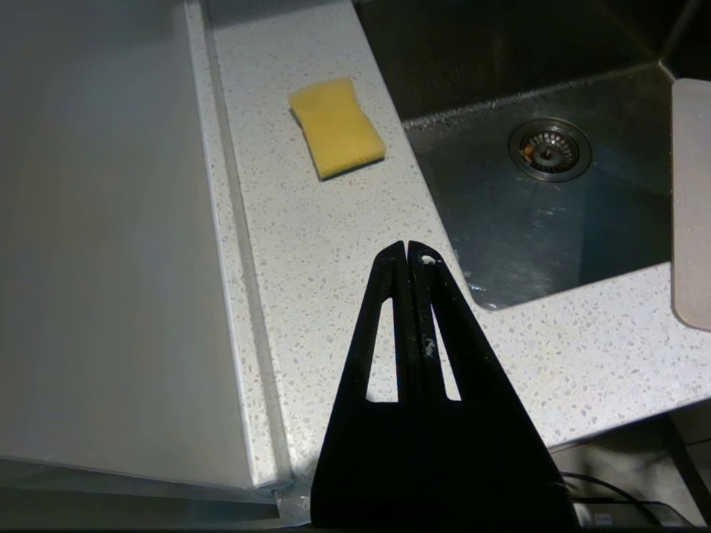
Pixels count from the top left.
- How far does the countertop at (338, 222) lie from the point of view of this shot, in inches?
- Approximately 15.7 in
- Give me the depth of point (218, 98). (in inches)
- Approximately 17.4 in
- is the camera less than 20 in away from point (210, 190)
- Yes
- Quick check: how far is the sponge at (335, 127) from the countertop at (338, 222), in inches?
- Approximately 3.5 in
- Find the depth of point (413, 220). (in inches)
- Approximately 15.5 in
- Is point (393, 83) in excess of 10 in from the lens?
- Yes
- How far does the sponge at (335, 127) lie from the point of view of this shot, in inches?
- Approximately 16.6 in
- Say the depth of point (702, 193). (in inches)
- Approximately 15.1 in
